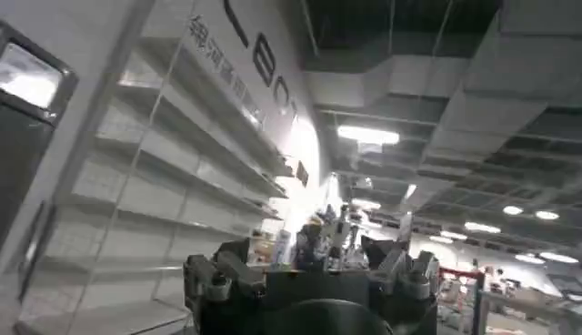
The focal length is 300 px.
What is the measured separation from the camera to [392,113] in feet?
21.240

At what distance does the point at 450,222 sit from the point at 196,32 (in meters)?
9.113

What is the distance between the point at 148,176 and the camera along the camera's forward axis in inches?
80.59

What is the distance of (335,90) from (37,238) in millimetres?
5156

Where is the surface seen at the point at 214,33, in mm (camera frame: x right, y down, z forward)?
(-706, -1229, 2632)

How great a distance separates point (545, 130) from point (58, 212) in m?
6.905

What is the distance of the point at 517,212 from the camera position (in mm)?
8744

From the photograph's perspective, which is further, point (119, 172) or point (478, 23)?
point (478, 23)

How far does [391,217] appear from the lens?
358.98 inches

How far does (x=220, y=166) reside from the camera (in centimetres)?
300.2

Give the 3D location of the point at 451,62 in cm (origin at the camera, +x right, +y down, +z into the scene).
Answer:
(251.2, -177.5, 478.1)

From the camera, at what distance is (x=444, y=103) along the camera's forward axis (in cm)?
617.6

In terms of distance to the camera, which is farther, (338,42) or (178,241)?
(338,42)

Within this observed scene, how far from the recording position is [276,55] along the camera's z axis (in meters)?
4.146

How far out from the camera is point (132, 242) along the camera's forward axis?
1.970m

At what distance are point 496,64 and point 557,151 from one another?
3.660 meters

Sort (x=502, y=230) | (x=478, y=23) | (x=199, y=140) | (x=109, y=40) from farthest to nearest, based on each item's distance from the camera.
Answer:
(x=502, y=230) → (x=478, y=23) → (x=199, y=140) → (x=109, y=40)

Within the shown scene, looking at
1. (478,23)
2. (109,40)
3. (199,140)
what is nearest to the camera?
(109,40)

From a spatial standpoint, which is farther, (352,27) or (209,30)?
(352,27)

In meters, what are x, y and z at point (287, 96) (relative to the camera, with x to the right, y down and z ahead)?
(-0.108, -1.230, 4.854)

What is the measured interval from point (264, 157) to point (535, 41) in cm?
345.5

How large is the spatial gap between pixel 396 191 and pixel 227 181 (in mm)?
7198

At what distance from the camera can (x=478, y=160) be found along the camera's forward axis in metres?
6.873
